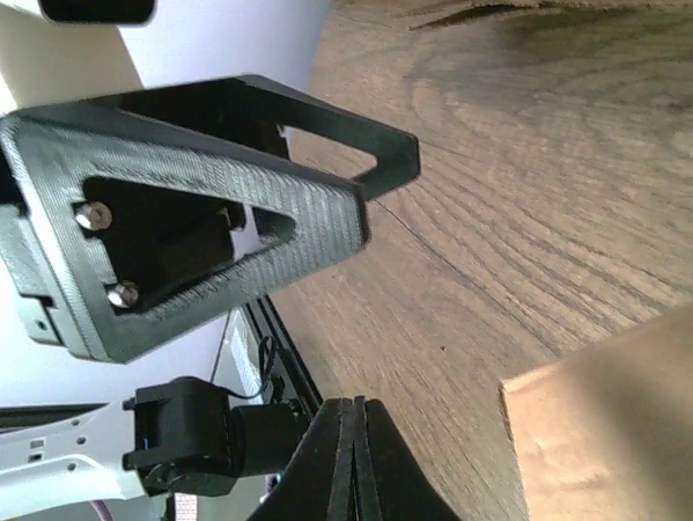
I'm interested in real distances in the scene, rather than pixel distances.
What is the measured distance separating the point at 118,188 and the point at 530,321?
201mm

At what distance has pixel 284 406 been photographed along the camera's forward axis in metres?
0.422

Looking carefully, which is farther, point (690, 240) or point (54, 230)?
point (690, 240)

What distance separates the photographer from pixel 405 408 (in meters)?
0.312

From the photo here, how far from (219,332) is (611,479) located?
682 mm

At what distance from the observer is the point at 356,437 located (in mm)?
73

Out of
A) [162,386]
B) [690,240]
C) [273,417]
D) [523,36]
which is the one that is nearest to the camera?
[690,240]

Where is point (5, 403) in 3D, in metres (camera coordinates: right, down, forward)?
(-0.478, 0.200, 0.623)

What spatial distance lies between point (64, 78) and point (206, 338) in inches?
24.29

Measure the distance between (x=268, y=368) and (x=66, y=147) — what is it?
1.290 ft

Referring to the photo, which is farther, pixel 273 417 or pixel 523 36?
pixel 273 417

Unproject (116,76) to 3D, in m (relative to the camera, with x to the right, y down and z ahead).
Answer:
(-0.077, -0.062, 0.150)

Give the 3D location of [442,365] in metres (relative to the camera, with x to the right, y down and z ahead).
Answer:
(0.061, 0.066, 0.285)

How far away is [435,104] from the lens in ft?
1.044

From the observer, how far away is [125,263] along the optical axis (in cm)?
11.5

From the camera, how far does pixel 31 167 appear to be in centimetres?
10.1

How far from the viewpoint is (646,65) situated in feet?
0.642

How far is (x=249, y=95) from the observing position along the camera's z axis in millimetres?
158

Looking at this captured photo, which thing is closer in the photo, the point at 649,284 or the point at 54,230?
the point at 54,230

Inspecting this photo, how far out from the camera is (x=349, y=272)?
39.7 cm

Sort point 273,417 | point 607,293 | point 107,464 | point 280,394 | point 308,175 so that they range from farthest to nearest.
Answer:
point 280,394 > point 273,417 > point 107,464 > point 607,293 > point 308,175

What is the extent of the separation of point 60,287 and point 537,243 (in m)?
0.211

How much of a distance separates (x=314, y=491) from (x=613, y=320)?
18.5cm
